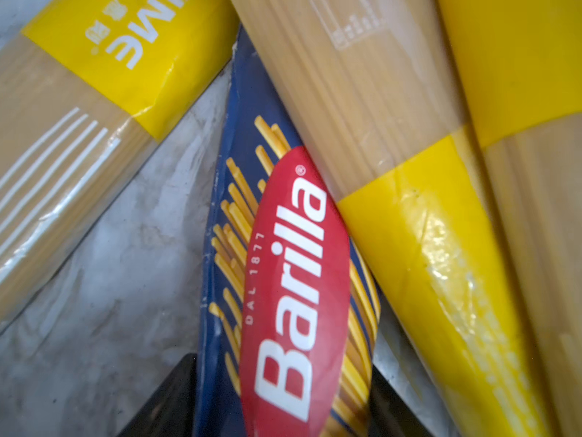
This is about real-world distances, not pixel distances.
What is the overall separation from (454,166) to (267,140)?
0.059 metres

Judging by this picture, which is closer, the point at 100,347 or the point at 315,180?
the point at 315,180

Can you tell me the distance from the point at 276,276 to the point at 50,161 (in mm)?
109

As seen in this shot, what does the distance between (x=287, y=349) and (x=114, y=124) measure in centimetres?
11.2

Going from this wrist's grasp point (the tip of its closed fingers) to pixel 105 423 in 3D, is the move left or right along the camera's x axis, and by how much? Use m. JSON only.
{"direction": "left", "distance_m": 0.073}

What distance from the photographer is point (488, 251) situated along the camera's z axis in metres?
0.077

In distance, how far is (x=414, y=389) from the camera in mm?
106

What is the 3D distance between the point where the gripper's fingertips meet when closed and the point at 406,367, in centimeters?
5.9

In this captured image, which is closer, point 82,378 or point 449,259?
point 449,259

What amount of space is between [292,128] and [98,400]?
13.2 centimetres

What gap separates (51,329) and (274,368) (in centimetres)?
11.4

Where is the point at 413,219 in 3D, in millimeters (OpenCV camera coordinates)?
(35, 1, 74)

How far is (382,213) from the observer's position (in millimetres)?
75

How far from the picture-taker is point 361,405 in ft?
0.211

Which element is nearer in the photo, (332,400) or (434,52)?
(332,400)

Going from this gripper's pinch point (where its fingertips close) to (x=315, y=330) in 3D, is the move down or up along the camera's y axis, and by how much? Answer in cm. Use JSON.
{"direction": "up", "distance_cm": 2.8}

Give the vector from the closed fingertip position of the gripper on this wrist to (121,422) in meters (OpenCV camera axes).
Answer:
(-0.067, 0.026, 0.005)

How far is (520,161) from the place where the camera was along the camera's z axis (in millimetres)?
71

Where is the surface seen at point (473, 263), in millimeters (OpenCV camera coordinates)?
(54, 13, 75)

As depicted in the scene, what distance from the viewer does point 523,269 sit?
7.4 centimetres

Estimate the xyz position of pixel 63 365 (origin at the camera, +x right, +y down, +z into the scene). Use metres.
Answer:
(-0.101, 0.061, 0.101)

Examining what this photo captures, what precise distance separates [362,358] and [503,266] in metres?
0.050

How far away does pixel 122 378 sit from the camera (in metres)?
0.101

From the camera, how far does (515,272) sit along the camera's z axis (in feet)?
0.250

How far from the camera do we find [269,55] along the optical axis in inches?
3.25
